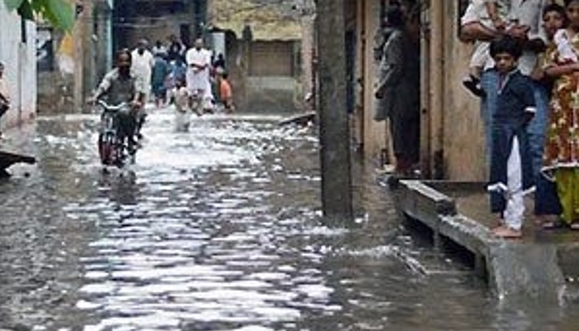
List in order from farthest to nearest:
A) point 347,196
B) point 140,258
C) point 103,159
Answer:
1. point 103,159
2. point 347,196
3. point 140,258

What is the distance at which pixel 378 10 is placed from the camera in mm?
22797

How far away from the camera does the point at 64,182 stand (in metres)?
19.2

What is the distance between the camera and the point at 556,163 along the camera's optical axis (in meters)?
10.3

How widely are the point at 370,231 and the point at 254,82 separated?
3882 cm

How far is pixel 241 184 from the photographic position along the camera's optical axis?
18.7m

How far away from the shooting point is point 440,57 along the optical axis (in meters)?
17.7

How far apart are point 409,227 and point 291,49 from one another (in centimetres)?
3855

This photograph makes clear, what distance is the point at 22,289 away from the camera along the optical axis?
10.4 meters

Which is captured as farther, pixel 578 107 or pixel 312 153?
pixel 312 153

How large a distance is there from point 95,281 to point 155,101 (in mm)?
40924

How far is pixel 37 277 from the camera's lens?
10.9 m

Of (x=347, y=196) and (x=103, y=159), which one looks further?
(x=103, y=159)

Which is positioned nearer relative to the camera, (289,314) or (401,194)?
(289,314)

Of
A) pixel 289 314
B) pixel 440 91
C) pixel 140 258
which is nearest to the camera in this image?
pixel 289 314

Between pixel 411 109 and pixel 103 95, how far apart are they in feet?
16.0

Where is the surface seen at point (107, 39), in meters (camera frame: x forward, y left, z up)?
(56.47, 6.21, 4.29)

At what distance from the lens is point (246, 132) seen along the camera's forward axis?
107 feet

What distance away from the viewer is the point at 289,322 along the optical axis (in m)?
9.06

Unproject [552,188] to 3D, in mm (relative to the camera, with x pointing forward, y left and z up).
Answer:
(10749, -1711, -151)

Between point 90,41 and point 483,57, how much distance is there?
41239mm

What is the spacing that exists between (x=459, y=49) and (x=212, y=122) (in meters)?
21.2

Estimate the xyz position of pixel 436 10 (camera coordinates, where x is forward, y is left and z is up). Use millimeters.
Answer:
(17938, -1595, 1679)
